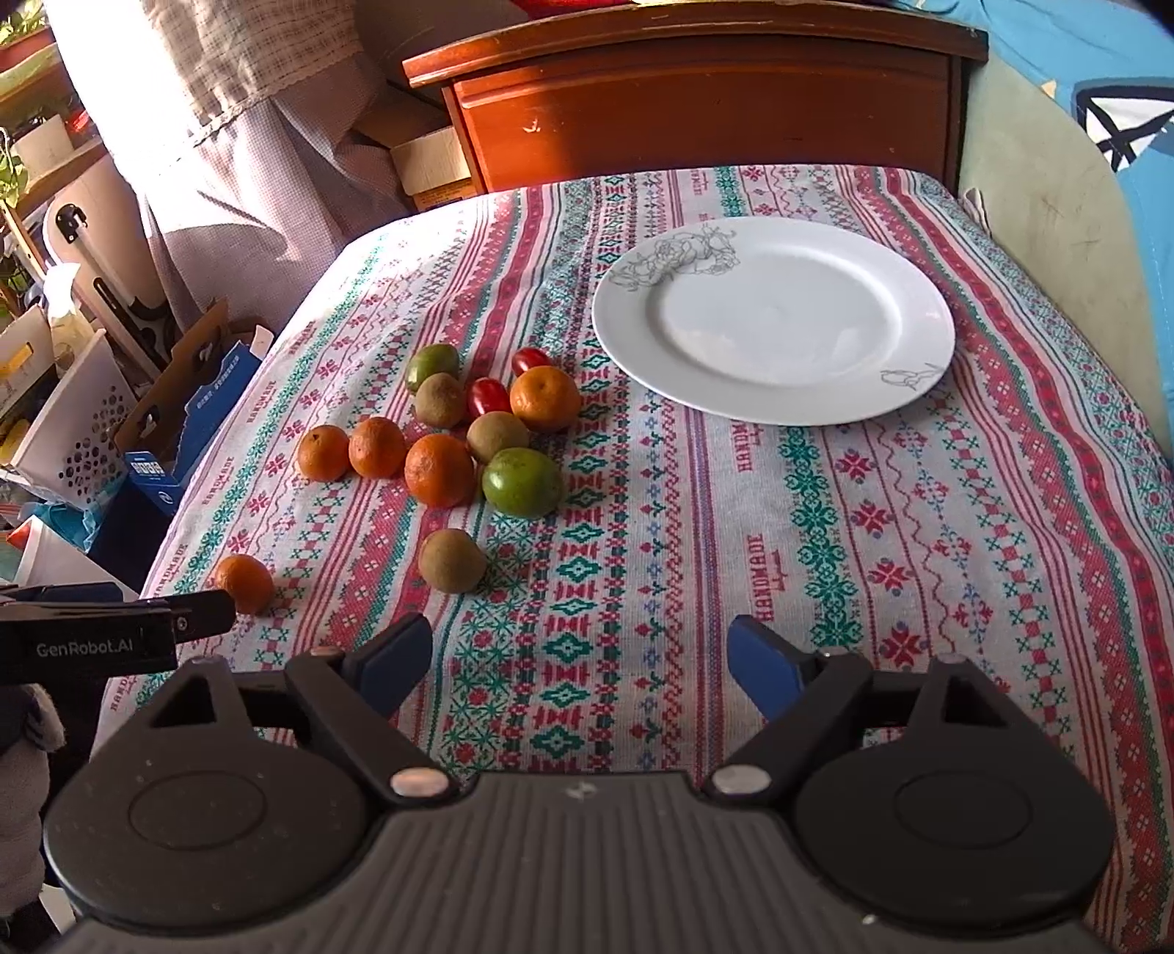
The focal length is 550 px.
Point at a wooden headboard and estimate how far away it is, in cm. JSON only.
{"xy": [704, 96], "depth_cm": 35.1}
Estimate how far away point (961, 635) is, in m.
0.155
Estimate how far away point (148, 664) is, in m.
0.128
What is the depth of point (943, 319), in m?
0.237
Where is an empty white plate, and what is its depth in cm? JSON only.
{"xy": [773, 323], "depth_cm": 27.4}
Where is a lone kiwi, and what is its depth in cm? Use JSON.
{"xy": [451, 559], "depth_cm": 20.3}
